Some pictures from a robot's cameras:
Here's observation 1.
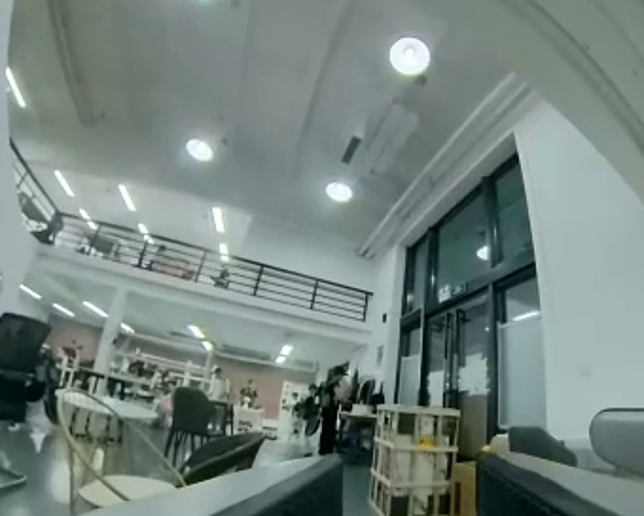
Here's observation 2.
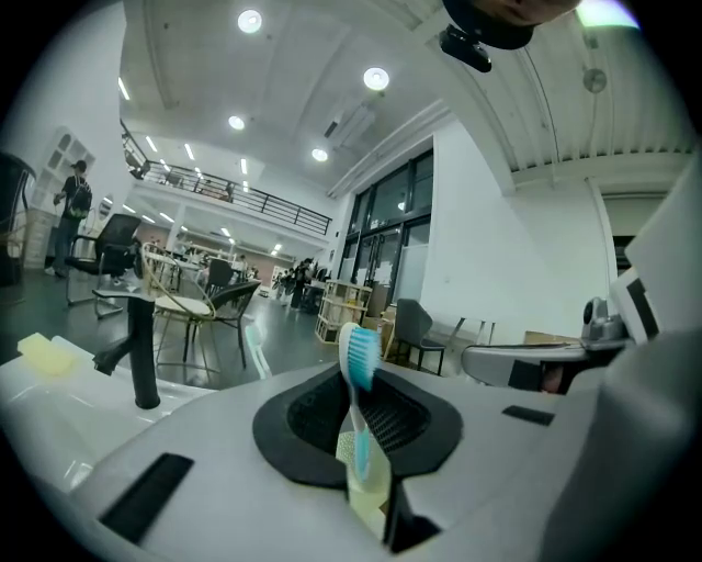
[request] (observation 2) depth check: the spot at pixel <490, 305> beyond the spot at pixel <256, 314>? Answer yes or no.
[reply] no
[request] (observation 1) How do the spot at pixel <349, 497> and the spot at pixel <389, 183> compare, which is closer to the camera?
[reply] the spot at pixel <349, 497>
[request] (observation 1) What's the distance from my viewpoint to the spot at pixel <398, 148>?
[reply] 4.70 metres
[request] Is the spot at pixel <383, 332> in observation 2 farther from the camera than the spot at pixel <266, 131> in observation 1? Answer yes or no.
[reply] no
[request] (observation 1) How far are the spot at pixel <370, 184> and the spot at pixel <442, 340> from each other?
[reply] 3.32 metres
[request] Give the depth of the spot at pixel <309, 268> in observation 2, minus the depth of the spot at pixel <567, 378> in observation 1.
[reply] 2.99 metres
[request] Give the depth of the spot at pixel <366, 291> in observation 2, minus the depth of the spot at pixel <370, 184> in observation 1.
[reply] -3.32 metres
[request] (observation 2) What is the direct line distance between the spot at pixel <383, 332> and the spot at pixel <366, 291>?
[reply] 0.66 metres
